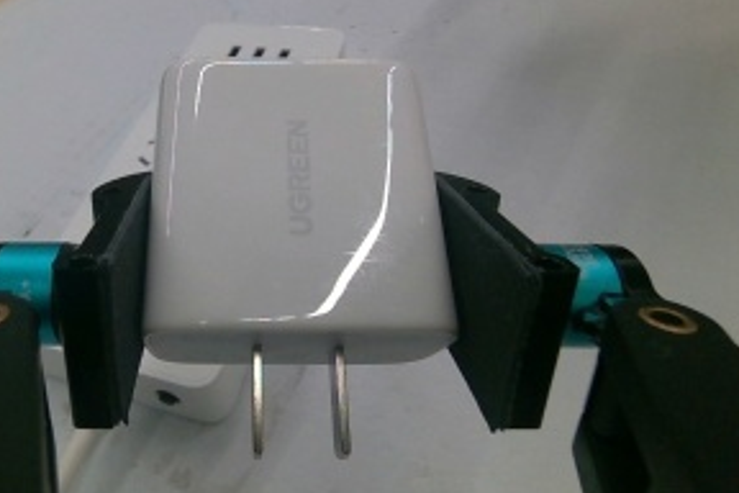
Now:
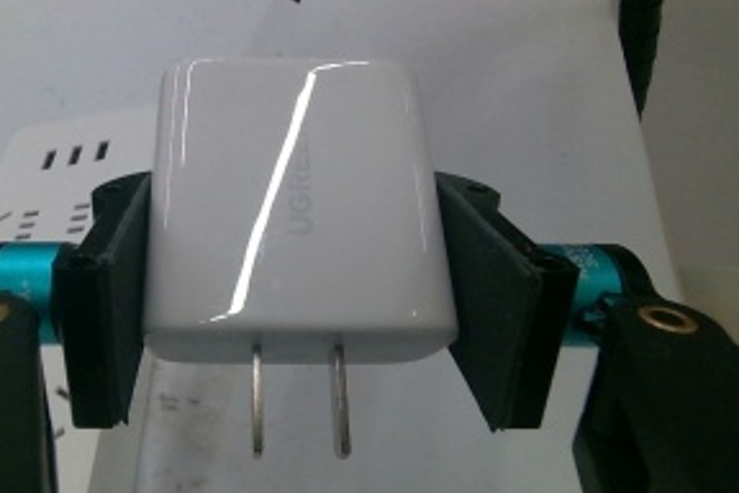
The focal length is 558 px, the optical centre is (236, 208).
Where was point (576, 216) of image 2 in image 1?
[704, 220]
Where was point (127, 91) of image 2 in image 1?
[296, 19]
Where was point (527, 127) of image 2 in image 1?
[676, 138]
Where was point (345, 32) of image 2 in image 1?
[514, 18]
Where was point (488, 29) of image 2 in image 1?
[659, 48]
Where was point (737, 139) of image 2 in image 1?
out of view
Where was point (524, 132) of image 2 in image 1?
[672, 142]
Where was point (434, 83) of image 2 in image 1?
[593, 82]
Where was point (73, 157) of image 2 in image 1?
[256, 55]
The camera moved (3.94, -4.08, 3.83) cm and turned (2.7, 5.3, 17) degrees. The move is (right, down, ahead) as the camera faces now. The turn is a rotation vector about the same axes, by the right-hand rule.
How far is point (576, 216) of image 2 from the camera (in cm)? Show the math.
Match in image 1: (704, 220)
Lens distortion: small
Corrected for the turn = (704, 220) rotated by (-2.7, -5.3, -17) degrees = (610, 124)
Disparity in y = 124 - 216 = -92 px
Pixels from centre = 124 - 208 = -84 px
Depth = (focal length × move down - pixels from centre × move ahead) / disparity = (558 × (-4.08) - (-84) × 3.83) / (-92) = (-2276.64 - (-321.72)) / (-92) = -1954.92 / (-92) = 21.2 cm
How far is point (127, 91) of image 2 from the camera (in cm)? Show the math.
Match in image 1: (296, 19)
Lens distortion: small
Corrected for the turn = (296, 19) rotated by (-2.7, -5.3, -17) degrees = (191, 46)
Disparity in x = 191 - 127 = 64 px
Pixels from centre = 191 - 236 = -45 px
Depth = (focal length × move right - pixels from centre × move ahead) / disparity = (558 × 3.94 - (-45) × 3.83) / 64 = (2198.52 - (-172.35)) / 64 = 2370.87 / 64 = 37.0 cm
